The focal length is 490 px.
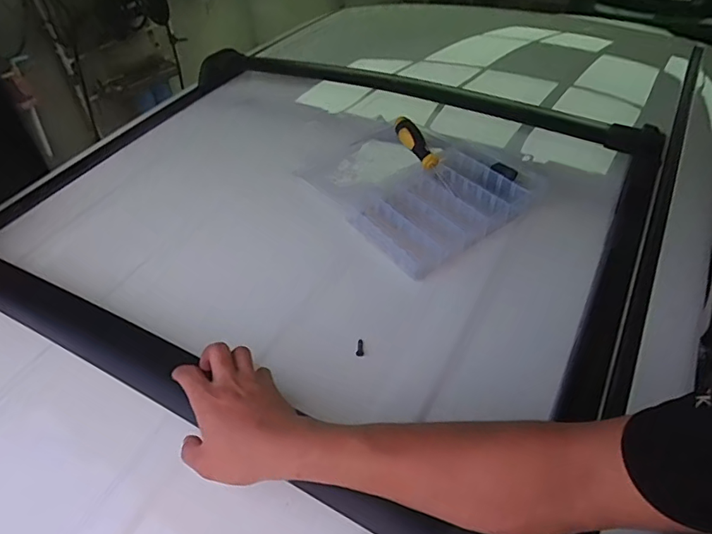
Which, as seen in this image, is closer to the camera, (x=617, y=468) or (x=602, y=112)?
(x=617, y=468)

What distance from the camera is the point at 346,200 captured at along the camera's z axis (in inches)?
31.95

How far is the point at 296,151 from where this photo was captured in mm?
967

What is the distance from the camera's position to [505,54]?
6.500ft

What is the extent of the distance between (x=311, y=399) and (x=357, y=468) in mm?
501

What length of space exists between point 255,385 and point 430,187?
431 mm

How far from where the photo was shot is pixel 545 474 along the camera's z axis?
1.227 ft

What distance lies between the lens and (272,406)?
1.520 feet

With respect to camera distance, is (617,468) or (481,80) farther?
(481,80)

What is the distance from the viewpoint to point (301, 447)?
426 mm

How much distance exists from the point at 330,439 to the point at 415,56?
79.66 inches

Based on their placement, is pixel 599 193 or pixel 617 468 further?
pixel 599 193

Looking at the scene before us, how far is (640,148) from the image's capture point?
2.659ft

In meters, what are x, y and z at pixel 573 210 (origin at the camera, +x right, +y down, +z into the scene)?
(0.356, -0.092, 0.801)

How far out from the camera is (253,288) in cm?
88.6

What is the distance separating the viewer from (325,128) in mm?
1011

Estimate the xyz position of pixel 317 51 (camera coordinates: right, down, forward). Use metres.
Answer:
(-0.145, -0.816, 1.865)

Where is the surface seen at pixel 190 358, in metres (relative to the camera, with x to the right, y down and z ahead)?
(-0.187, 0.104, 0.555)

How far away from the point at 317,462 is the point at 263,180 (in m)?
0.651

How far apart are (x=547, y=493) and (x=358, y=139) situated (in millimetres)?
723

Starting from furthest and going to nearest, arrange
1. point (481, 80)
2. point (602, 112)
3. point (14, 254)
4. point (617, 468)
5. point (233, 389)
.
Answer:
point (481, 80), point (602, 112), point (14, 254), point (233, 389), point (617, 468)

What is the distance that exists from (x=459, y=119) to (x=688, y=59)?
39.00 inches

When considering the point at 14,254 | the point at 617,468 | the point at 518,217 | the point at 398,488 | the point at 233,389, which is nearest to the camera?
the point at 617,468
